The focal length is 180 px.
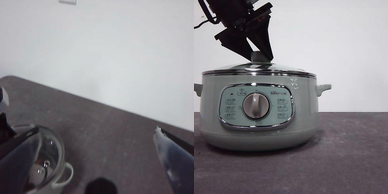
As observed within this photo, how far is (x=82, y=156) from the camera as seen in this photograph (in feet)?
2.215

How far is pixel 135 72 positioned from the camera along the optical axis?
806 mm

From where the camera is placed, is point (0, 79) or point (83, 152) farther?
point (0, 79)

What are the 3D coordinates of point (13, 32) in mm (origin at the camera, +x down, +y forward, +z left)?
(-328, 937, 428)

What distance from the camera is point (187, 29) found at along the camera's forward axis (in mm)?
649

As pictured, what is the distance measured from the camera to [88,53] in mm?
845

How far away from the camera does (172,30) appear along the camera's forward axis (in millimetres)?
669

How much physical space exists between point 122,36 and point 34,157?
2.321 feet

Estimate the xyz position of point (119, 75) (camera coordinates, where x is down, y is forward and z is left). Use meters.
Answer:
(-0.099, 0.845, -0.106)

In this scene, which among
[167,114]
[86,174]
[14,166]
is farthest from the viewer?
[167,114]

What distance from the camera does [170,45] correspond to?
69.6cm

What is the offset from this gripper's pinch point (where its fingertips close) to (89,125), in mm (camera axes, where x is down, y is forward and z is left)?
(103, 684, 34)

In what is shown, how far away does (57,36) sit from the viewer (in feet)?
2.818

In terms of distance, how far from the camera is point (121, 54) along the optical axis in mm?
790

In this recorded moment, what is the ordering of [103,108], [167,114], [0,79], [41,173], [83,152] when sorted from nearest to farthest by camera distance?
[41,173]
[83,152]
[167,114]
[103,108]
[0,79]

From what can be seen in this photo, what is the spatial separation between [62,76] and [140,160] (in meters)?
0.567

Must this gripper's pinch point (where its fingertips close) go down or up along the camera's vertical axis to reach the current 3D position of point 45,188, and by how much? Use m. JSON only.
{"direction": "down", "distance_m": 0.193}

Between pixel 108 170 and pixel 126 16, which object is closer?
pixel 108 170

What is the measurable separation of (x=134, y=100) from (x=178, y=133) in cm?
24.6

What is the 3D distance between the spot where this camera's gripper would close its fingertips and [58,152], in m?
0.432

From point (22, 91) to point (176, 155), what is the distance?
3.193ft

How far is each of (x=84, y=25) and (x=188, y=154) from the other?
0.777 m

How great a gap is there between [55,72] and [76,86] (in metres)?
0.136

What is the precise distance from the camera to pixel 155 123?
878 mm

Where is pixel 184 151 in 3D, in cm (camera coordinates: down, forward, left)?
(2.8, 9.5, -4.5)

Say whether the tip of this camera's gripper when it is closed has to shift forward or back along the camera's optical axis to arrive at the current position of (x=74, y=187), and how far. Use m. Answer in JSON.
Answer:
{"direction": "forward", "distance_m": 0.444}

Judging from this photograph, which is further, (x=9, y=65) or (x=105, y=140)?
(x=9, y=65)
